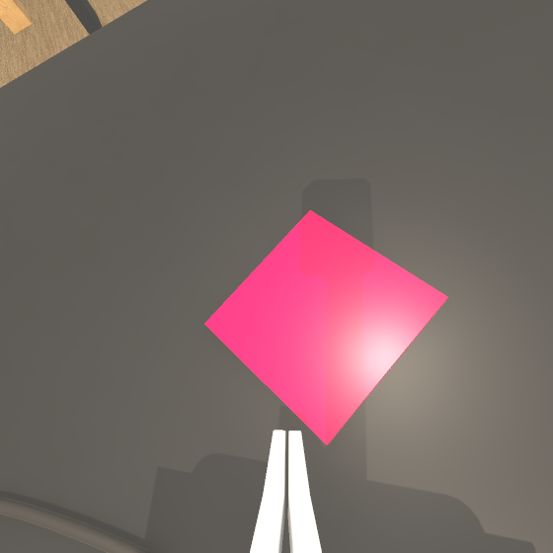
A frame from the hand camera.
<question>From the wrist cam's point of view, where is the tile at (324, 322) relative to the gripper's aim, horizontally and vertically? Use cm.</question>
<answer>1.6 right, then 3.0 up</answer>
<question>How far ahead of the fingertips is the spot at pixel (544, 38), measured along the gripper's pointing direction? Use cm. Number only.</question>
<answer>13.0</answer>
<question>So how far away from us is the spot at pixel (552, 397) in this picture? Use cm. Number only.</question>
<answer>13.8</answer>
